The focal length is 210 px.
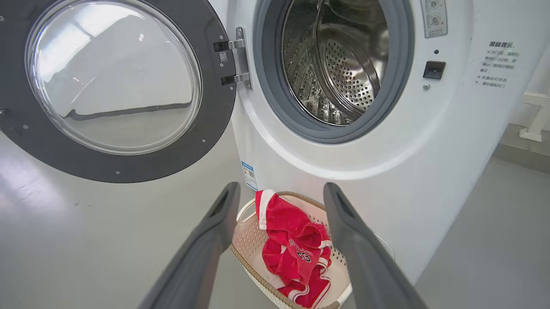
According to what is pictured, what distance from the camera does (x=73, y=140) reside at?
414mm

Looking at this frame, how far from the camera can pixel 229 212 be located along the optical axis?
0.290ft

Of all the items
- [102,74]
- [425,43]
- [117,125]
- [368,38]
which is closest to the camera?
[425,43]

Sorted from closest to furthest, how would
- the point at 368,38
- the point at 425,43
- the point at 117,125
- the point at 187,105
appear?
the point at 425,43 < the point at 117,125 < the point at 187,105 < the point at 368,38

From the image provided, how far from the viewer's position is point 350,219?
3.20 inches

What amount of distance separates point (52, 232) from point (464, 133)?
126.1 cm

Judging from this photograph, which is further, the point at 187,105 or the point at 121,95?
the point at 187,105

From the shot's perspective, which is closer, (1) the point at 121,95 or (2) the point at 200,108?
(1) the point at 121,95

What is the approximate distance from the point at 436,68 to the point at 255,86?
15.71 inches

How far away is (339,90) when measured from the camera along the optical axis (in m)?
0.787

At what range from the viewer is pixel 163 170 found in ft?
1.795

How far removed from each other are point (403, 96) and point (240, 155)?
0.546m

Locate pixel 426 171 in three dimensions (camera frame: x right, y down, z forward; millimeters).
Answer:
(246, 1, 335)

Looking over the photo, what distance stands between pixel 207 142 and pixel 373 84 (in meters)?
0.567

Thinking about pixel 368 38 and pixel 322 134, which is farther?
pixel 368 38

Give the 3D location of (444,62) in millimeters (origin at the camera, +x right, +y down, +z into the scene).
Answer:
(226, -144, 271)

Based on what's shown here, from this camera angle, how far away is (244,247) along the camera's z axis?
0.561m

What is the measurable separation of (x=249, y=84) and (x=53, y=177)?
4.221ft

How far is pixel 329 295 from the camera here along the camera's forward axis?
49.5 cm

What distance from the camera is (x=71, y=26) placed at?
1.103ft

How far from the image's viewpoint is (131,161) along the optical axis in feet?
1.624

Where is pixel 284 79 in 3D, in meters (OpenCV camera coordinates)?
(0.029, -0.252, 0.576)

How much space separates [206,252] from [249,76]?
0.561 meters
